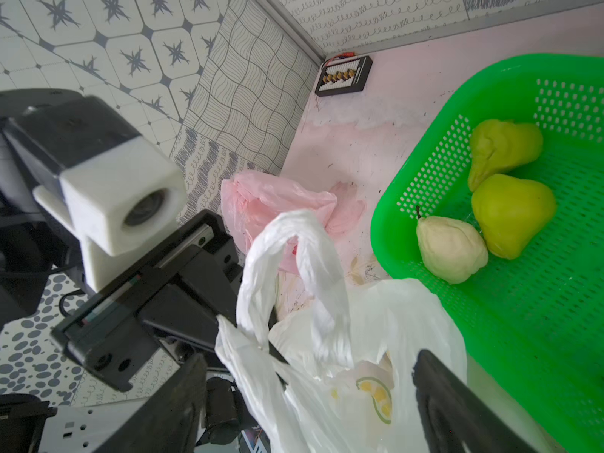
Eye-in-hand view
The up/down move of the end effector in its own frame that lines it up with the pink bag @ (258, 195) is 7.3 cm down.
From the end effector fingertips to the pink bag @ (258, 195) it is 37.2 cm.
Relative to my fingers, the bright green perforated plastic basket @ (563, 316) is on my right.
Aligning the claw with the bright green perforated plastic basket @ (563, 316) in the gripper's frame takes 26.7 cm to the right and 11.4 cm down.
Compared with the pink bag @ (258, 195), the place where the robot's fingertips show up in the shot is lower.
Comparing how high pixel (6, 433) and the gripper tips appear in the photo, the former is lower.
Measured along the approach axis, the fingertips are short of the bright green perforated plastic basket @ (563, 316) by 13.5 cm.
